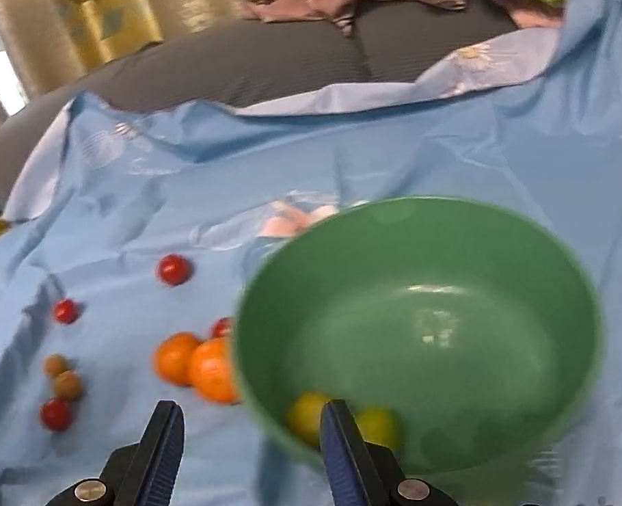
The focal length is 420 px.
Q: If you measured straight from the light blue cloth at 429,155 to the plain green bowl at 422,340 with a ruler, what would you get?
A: approximately 256 mm
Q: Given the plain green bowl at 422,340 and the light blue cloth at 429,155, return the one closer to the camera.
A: the plain green bowl
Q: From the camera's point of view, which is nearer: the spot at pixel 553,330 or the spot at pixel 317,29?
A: the spot at pixel 553,330
